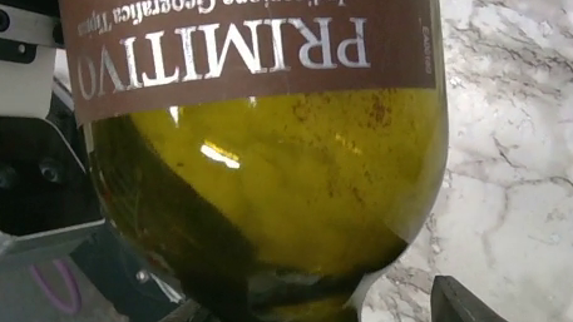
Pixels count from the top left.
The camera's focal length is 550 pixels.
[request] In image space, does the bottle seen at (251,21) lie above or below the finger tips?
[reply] Above
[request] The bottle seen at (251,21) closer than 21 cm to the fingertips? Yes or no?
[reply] Yes
